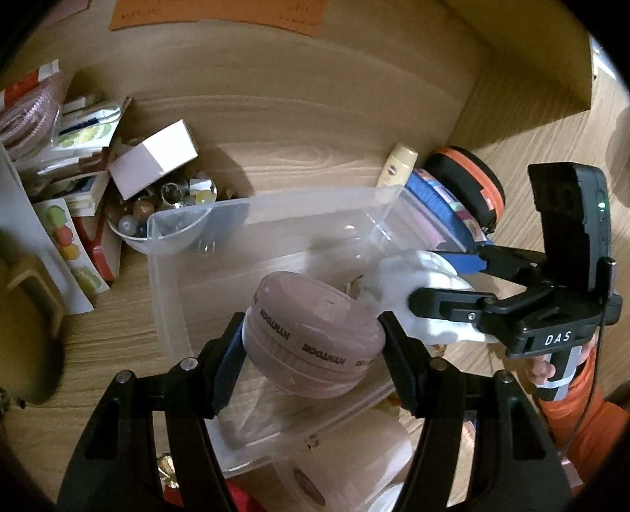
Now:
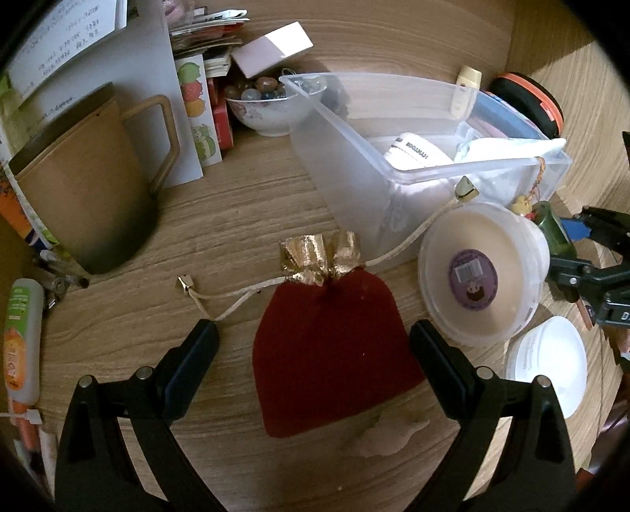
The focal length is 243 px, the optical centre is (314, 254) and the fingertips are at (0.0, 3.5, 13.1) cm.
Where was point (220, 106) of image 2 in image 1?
[96, 243]
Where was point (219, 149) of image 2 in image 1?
[104, 281]
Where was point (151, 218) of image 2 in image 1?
[57, 359]
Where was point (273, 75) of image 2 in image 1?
[157, 189]
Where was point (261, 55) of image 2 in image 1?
[139, 169]
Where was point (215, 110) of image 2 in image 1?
[93, 249]
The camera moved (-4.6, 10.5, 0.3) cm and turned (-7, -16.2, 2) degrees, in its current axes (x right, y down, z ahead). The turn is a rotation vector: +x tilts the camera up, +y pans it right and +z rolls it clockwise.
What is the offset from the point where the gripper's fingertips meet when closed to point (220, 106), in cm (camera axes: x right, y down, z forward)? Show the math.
In image 1: (96, 243)
Lens distortion: too large to triangulate
Depth ~ 16.8 cm
Right of the camera ~ -8.1 cm
Down from the camera ~ -12.6 cm
From the fingertips = (right, down, depth) - fingertips = (-8.1, -12.6, 16.8) - (0.0, 3.5, 13.1) = (-8.1, -16.1, 3.7) cm
Between the fingers? no
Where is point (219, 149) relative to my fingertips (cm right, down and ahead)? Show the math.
In image 1: (104, 281)
Lens distortion: too large to triangulate
Depth ~ 19.7 cm
Right of the camera ~ -8.8 cm
Down from the camera ~ -9.7 cm
From the fingertips = (right, down, depth) - fingertips = (-8.8, -9.7, 19.7) - (0.0, 3.5, 13.1) = (-8.8, -13.2, 6.6) cm
Between the fingers? no
